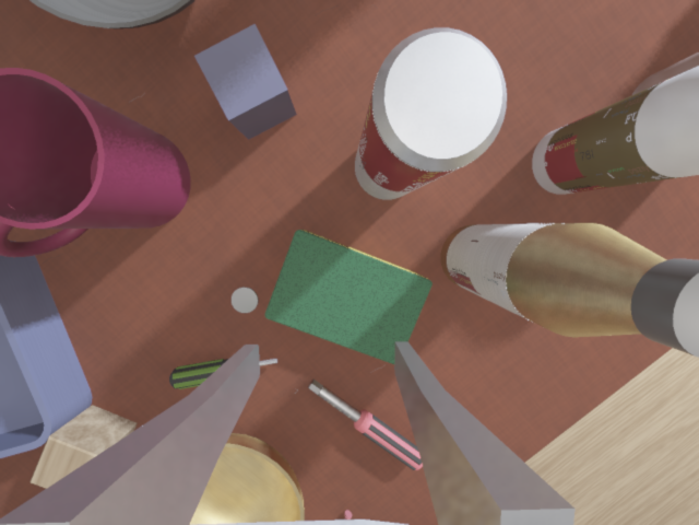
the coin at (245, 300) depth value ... 25.2cm
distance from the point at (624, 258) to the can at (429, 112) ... 9.2cm
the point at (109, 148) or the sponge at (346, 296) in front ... The point at (109, 148)
